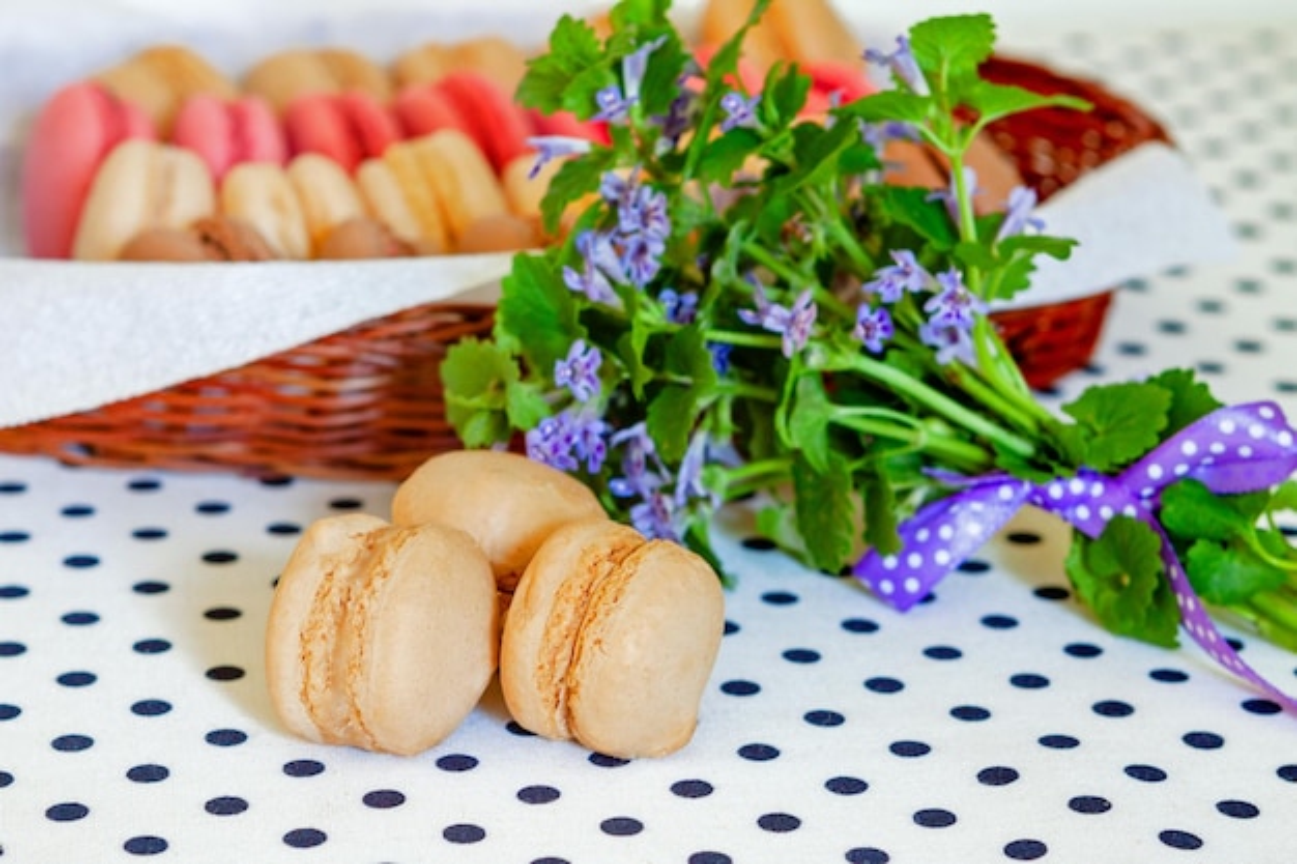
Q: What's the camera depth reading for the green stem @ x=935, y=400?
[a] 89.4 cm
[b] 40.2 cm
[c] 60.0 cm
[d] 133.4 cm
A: [c] 60.0 cm
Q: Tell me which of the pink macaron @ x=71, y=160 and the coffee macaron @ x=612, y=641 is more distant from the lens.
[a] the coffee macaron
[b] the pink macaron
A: [b] the pink macaron
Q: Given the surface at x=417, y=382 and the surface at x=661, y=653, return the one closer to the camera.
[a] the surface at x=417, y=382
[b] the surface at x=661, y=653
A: [b] the surface at x=661, y=653
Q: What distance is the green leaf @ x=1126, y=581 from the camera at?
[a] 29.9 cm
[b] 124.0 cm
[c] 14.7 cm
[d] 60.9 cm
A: [d] 60.9 cm
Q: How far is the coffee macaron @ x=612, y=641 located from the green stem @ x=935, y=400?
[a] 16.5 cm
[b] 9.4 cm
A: [b] 9.4 cm
